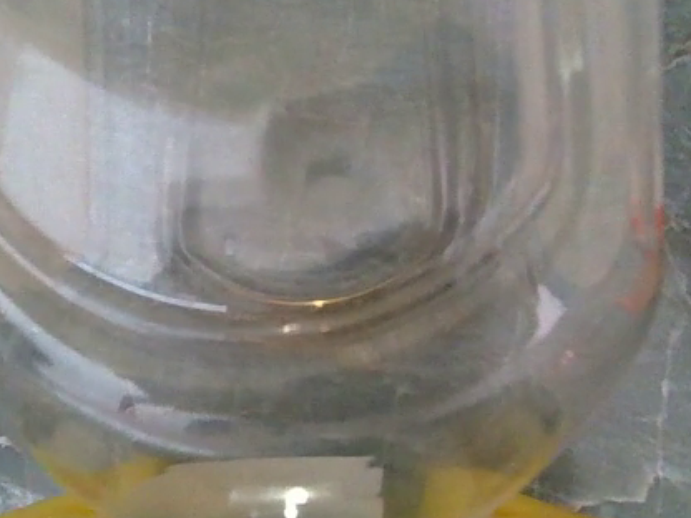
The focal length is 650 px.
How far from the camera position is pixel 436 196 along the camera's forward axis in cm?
9.6

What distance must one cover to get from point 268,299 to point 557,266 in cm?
4.1

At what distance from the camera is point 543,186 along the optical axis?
95 millimetres

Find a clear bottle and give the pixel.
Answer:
[276, 205]

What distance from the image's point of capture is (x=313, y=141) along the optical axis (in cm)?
9.8

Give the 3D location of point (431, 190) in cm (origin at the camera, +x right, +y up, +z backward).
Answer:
(1.2, 1.0, -9.6)

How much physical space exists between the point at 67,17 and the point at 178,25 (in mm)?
19

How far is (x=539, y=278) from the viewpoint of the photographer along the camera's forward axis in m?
0.093

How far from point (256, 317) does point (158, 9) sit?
0.167ft

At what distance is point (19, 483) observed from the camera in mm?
99

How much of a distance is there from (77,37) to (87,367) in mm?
52

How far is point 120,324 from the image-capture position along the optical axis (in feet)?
0.310

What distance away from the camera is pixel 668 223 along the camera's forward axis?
0.309ft

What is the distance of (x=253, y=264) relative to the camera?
0.096m

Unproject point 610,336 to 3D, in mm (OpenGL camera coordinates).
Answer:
(37, -11, -93)
